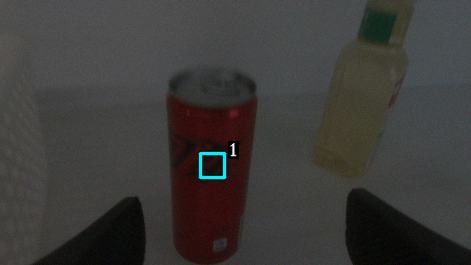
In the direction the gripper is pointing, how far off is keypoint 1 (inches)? 3.3
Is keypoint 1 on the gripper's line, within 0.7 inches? no
